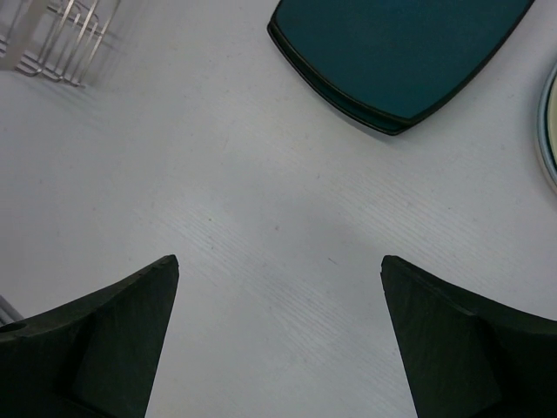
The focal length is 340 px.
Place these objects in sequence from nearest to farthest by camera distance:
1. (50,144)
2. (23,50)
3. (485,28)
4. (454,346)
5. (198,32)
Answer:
(454,346) → (485,28) → (23,50) → (198,32) → (50,144)

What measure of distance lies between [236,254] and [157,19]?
0.929 feet

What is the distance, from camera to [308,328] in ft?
1.062

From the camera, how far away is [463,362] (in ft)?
0.272

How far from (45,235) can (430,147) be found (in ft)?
1.439

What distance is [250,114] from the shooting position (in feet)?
1.156

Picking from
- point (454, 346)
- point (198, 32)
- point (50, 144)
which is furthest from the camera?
point (50, 144)

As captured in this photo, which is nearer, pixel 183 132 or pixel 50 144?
pixel 183 132

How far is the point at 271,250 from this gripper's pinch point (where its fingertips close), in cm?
19.0

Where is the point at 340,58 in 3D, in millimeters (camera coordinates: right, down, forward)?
(52, -136, 304)

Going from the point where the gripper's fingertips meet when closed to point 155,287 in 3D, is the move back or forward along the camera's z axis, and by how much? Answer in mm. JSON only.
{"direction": "back", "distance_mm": 26}

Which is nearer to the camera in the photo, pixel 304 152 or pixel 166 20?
pixel 304 152

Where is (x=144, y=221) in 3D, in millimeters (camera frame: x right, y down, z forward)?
(-151, 11, 375)

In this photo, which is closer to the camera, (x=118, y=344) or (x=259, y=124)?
(x=118, y=344)

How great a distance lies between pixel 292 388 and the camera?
324 mm

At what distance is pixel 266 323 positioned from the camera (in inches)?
13.15

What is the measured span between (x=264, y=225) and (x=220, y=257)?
0.057 m

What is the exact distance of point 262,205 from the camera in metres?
0.343

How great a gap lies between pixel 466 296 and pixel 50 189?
1.508 ft

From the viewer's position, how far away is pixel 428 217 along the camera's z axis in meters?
0.304

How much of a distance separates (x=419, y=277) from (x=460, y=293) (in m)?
0.016

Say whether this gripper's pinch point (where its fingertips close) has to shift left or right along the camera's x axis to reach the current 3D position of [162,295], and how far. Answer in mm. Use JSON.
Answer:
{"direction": "left", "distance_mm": 44}

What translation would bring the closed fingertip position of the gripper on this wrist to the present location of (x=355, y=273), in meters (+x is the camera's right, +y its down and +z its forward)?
(0.069, 0.034, 0.168)

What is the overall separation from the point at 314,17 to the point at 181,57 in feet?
0.513

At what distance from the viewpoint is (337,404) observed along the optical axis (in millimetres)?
313

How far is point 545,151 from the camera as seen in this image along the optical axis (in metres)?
0.275

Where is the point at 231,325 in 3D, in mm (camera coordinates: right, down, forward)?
(-51, 114, 342)
